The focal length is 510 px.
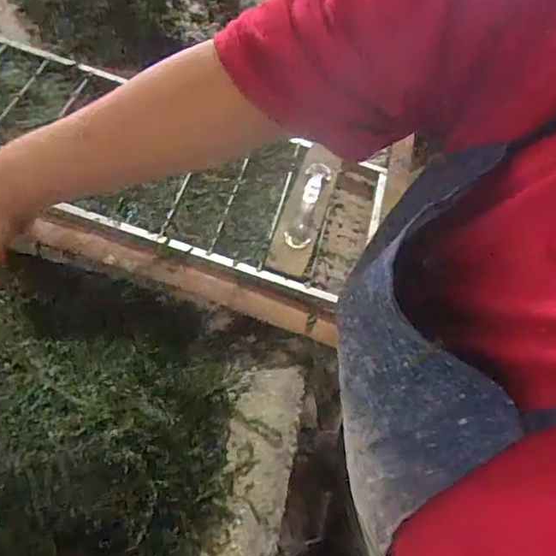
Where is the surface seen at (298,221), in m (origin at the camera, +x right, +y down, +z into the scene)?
(0.026, -0.073, 0.653)

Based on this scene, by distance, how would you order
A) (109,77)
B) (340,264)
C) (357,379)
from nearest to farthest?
1. (357,379)
2. (340,264)
3. (109,77)

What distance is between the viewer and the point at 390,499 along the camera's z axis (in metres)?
0.30

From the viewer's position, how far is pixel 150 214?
632mm

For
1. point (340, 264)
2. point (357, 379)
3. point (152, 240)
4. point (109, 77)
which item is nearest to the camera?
point (357, 379)

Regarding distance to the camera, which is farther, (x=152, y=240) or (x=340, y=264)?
(x=340, y=264)

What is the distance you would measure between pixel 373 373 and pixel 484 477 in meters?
0.09

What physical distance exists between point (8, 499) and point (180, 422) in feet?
0.60

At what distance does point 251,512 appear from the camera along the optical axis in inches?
20.42

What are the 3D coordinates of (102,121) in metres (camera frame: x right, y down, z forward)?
(-0.119, -0.106, 0.343)

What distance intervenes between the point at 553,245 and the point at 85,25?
748 mm

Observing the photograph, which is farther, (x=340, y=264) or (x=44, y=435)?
(x=340, y=264)

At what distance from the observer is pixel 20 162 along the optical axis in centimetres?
34.1

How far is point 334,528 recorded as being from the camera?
1.16 meters

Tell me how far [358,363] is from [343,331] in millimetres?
29

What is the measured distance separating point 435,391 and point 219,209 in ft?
1.44

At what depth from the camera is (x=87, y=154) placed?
0.36m

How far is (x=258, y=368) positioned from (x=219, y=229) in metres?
0.18

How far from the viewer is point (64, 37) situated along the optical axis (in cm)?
74.7

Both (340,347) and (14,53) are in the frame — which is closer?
(340,347)

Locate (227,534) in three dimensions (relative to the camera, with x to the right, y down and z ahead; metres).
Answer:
(-0.051, 0.254, 0.506)

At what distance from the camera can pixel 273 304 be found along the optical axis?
619 millimetres

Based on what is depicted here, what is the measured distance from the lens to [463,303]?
0.27 m
